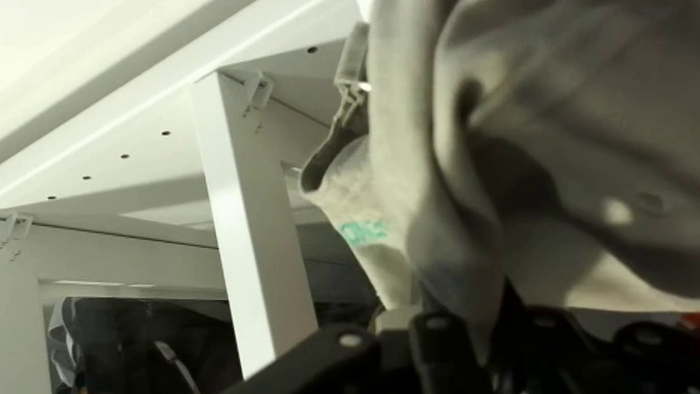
(1) How far away does point (409, 259) sit from the point where this was shot?
[1] 9.6 cm
[2] 14.9 cm
Solution: 2
(2) How far away does point (486, 260) sit from the point where this was shot?
[1] 8.5 cm
[2] 14.0 cm
Solution: 2
(3) How far away does point (302, 301) sit from the point where this was shot?
[1] 27.0 cm
[2] 5.1 cm
[3] 15.5 cm
[4] 8.9 cm
Solution: 1
(4) How far away does point (81, 308) sit from the point where this was shot?
[1] 30.3 cm
[2] 44.0 cm
Solution: 2
(5) How far away does point (15, 355) sit from the point where this was shot?
[1] 56.2 cm
[2] 34.9 cm
[3] 90.6 cm
[4] 146.0 cm
Solution: 2
(6) How far away does point (221, 134) sit from the point where this was shot?
[1] 57.1 cm
[2] 27.4 cm
[3] 82.4 cm
[4] 39.5 cm
Solution: 2
